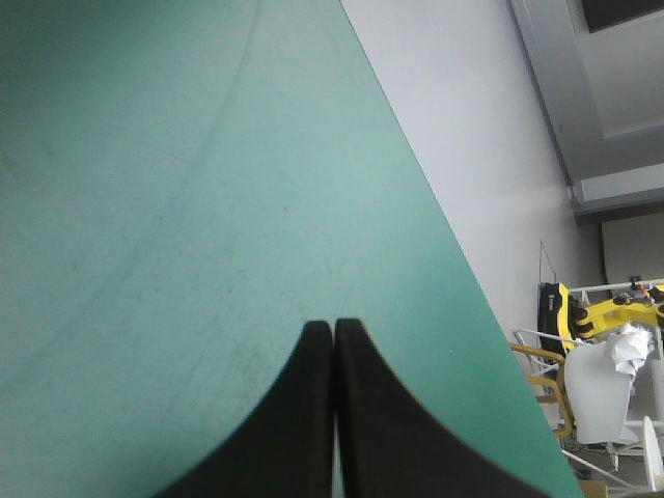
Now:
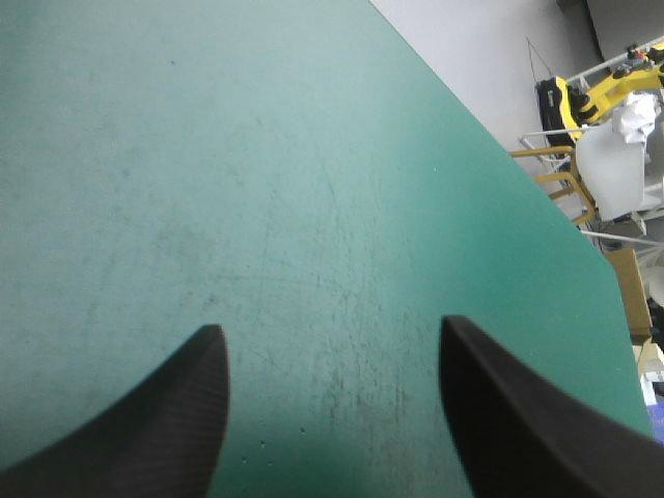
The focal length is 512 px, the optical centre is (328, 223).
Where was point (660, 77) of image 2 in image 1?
[658, 316]
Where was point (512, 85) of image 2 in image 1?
[518, 278]
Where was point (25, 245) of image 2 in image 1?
[148, 330]
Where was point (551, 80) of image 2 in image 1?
[555, 285]
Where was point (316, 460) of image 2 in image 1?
out of view
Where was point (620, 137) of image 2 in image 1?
[611, 363]
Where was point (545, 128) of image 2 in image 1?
[539, 328]
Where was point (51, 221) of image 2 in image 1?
[170, 315]
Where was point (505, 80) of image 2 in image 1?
[513, 272]
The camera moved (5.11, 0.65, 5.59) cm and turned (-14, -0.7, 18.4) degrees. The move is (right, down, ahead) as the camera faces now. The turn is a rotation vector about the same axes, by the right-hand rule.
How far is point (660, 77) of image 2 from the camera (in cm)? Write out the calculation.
Match in image 1: (658, 316)
Lens distortion: small
With the camera's turn undone = (658, 316) rotated by (14, 0.7, -18.4) degrees = (663, 80)
Shift in x = 663 − 660 = 3 px, too small to triangulate
Depth ≈ 354.5 cm
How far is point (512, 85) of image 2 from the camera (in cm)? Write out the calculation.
Match in image 1: (518, 278)
Lens distortion: small
With the camera's turn undone = (518, 278) rotated by (14, 0.7, -18.4) degrees = (516, 89)
Shift in x = 516 − 512 = 4 px, too small to triangulate
Depth ≈ 329.1 cm
